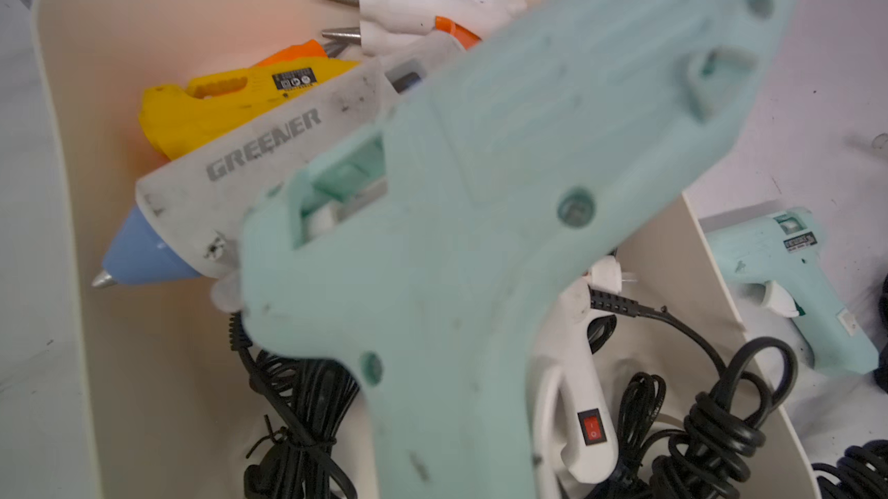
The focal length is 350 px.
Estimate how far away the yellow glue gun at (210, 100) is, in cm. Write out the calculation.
Physical size ~ 9.6 cm
Opposite edges: (143, 132), (322, 48)
Apparent size = sqrt((322 - 143)**2 + (132 - 48)**2) = 198 px
Distance from the camera = focal length * physical size / apparent size = 350 * 9.6 / 198 = 17.0 cm
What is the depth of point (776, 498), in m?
0.154
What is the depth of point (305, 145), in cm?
12.4
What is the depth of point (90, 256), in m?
0.118
